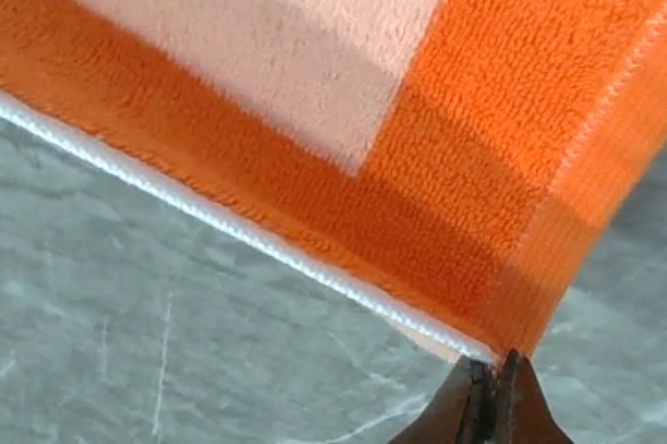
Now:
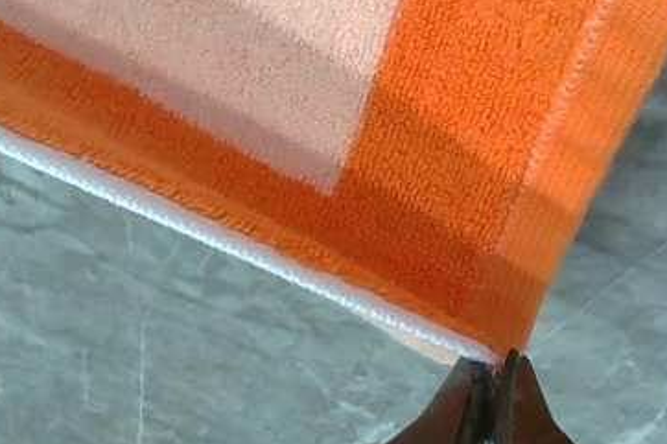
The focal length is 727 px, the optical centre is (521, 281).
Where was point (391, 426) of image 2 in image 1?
[420, 399]
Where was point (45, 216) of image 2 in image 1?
[73, 181]
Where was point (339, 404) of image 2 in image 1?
[370, 375]
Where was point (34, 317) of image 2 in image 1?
[53, 287]
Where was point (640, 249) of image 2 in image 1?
out of view
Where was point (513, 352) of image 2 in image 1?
on the gripper
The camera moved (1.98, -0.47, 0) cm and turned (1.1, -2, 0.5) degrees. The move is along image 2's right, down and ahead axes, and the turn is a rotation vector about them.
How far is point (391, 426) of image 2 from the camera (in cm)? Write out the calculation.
Match in image 1: (420, 399)
Lens distortion: small
Corrected for the turn = (420, 399) rotated by (-1.1, 2, -0.5) degrees = (447, 414)
Parallax in x = 447 - 391 = 56 px
Pixels from centre = 447 - 521 = -74 px
Depth = (focal length * move right - pixels from centre * move ahead) / parallax = (727 * 1.98 - (-74) * 0) / 56 = (1439.46 - 0) / 56 = 1439.46 / 56 = 25.7 cm
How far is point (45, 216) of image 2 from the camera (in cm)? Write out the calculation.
Match in image 1: (73, 181)
Lens distortion: small
Corrected for the turn = (73, 181) rotated by (-1.1, 2, -0.5) degrees = (108, 201)
Parallax in x = 108 - 45 = 63 px
Pixels from centre = 108 - 521 = -413 px
Depth = (focal length * move right - pixels from centre * move ahead) / parallax = (727 * 1.98 - (-413) * 0) / 63 = (1439.46 - 0) / 63 = 1439.46 / 63 = 22.8 cm
